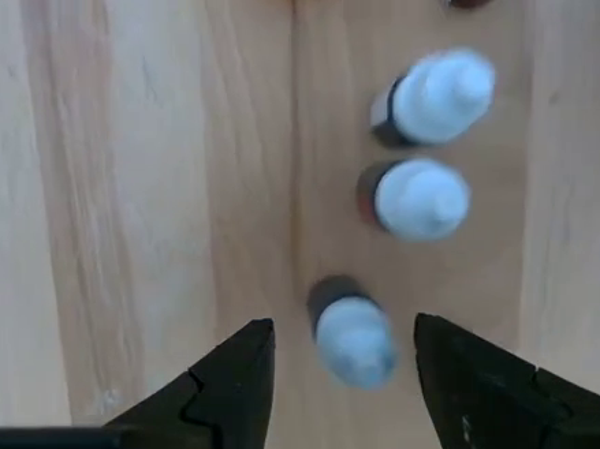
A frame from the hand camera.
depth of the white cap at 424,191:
87mm.
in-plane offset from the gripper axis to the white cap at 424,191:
Right 14mm, up 37mm.
